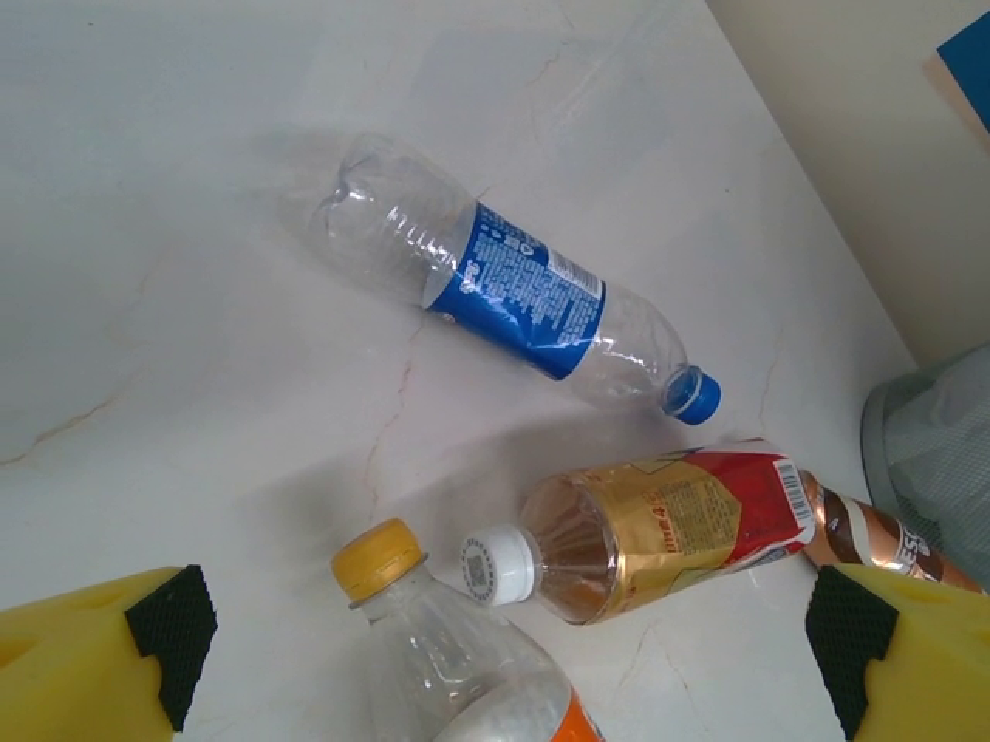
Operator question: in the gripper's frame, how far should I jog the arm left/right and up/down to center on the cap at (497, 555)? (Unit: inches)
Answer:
left 0.1 inches / down 3.6 inches
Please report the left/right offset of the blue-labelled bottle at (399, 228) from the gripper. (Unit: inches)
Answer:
left 1.8 inches
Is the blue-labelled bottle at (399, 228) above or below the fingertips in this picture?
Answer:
above
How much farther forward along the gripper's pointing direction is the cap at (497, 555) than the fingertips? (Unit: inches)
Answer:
4.3 inches
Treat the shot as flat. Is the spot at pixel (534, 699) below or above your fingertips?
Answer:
below
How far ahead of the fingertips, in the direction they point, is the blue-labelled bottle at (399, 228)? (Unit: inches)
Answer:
7.7 inches
